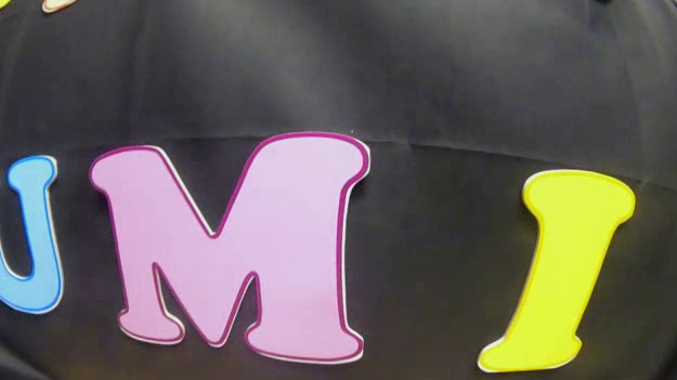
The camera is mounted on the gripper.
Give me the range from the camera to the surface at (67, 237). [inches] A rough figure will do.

15 inches

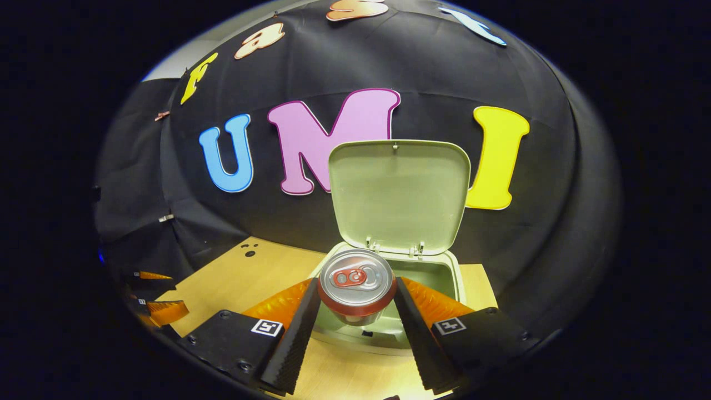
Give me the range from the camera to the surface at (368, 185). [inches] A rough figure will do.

10 inches

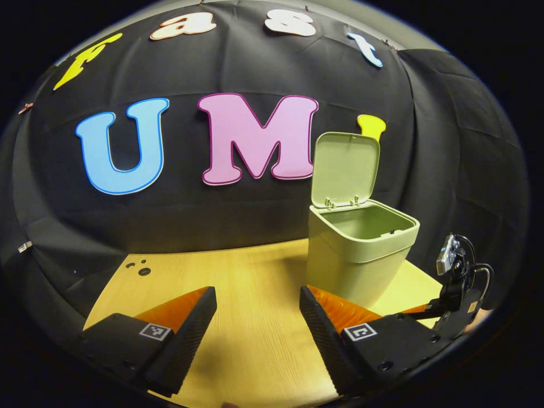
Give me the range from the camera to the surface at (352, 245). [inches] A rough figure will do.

10 inches

